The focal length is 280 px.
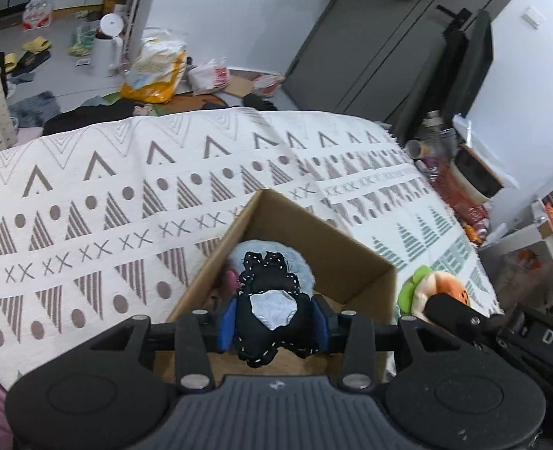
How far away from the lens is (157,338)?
0.282 feet

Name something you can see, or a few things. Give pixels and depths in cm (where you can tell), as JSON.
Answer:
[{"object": "pale blue plush", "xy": [301, 269]}, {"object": "cardboard box", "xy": [305, 247], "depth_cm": 26.9}, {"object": "black plush toy", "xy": [272, 306], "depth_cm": 13.2}]

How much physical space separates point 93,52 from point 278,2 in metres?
0.909

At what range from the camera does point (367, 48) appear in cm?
109.9

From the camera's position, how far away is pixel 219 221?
0.315m

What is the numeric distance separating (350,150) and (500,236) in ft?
2.526

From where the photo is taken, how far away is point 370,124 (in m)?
0.645

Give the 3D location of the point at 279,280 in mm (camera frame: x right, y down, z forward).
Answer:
(2, 29, 142)

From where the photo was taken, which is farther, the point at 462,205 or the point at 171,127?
the point at 462,205

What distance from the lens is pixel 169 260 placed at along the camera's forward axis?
10.34 inches

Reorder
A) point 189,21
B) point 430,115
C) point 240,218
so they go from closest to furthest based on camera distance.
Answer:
point 240,218 → point 430,115 → point 189,21

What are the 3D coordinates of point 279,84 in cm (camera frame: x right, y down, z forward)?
(1.9, -83.3, 149.0)

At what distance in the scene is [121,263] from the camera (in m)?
0.238

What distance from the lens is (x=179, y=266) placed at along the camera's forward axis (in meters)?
0.264

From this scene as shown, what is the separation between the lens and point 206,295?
221 mm

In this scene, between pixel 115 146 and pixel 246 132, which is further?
pixel 246 132

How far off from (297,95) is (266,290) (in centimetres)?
161.0

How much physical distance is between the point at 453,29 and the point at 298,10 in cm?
90.4
